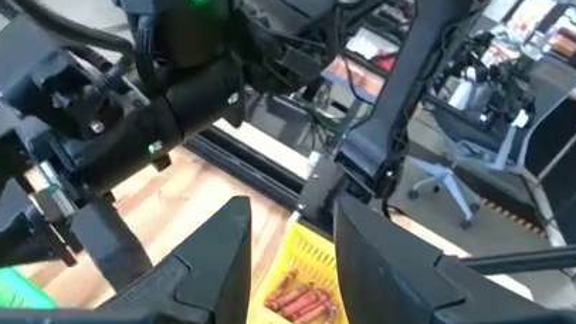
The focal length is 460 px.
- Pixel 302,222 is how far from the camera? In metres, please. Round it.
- 0.65 metres.
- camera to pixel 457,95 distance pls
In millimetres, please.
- 2027 millimetres.
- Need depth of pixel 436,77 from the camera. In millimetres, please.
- 511 millimetres.
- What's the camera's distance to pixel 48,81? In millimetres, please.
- 196 millimetres.
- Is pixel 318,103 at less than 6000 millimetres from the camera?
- Yes.
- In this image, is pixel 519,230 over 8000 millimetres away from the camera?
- No.
